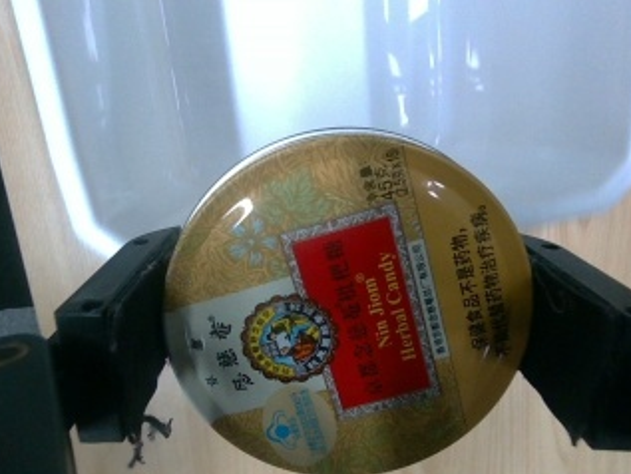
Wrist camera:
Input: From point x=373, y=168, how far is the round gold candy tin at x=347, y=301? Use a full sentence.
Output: In the real scene, point x=373, y=168 and the round gold candy tin at x=347, y=301 are separated by 2.4 cm, point to point.
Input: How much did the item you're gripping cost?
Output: I can't tell its price from the photo.
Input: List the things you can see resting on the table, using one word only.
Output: Bin
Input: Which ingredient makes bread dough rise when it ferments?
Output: Yeast
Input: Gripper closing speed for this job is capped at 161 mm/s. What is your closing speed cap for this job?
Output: 161 mm/s
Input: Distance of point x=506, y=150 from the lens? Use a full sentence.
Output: The depth of point x=506, y=150 is 26.9 cm.
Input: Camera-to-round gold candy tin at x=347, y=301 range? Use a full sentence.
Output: The range from the camera to the round gold candy tin at x=347, y=301 is 8.0 cm.
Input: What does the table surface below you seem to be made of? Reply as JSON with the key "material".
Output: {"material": "wood or wood-effect laminate"}
